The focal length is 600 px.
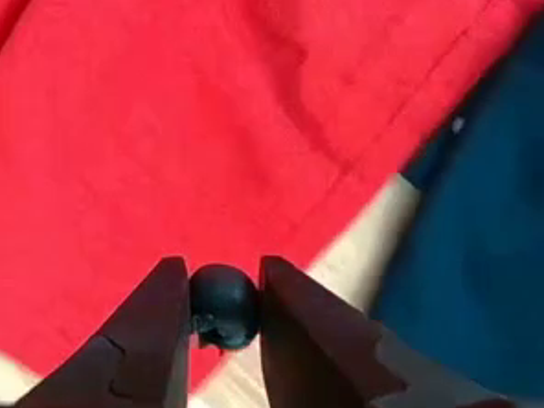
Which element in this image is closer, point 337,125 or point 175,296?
point 175,296

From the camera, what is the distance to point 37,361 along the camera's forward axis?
235 millimetres

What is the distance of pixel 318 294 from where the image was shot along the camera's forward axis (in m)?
0.090

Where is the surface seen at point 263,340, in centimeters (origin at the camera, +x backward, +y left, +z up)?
(-9.6, 0.2, -2.2)

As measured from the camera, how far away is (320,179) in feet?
0.724

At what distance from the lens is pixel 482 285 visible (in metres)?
0.237

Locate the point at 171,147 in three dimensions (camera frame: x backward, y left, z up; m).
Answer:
(-0.211, 0.036, 0.020)

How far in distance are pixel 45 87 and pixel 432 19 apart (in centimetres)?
13.2

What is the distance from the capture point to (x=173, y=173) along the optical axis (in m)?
0.215

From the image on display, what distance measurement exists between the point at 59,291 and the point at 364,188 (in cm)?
12.3

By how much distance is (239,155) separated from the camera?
0.216 meters

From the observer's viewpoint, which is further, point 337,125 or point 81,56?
point 337,125

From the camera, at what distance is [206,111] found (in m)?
0.210

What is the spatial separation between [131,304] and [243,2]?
0.142 metres

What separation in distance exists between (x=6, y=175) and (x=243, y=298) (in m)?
0.136

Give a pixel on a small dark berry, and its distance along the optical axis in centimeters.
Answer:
(217, 306), 9.6 centimeters

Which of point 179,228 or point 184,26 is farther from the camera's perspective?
point 179,228

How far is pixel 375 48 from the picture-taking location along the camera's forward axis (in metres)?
0.208
